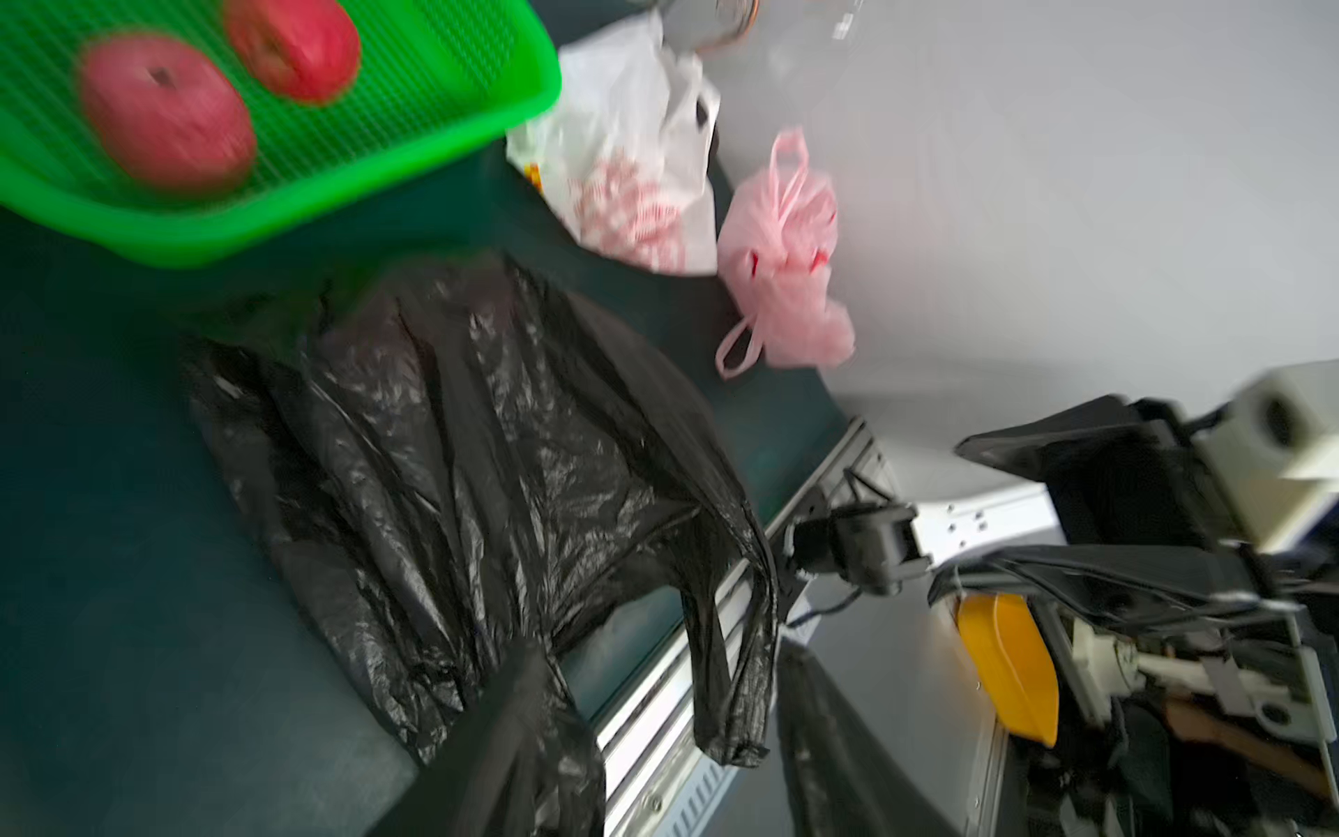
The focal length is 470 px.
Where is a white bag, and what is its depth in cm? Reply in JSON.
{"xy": [611, 155], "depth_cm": 47.1}
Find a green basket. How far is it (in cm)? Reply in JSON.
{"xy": [457, 77], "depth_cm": 44.4}
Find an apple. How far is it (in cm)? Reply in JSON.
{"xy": [295, 42], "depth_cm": 31.0}
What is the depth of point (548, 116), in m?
0.449
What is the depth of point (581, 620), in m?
0.363
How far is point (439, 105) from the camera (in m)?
0.435
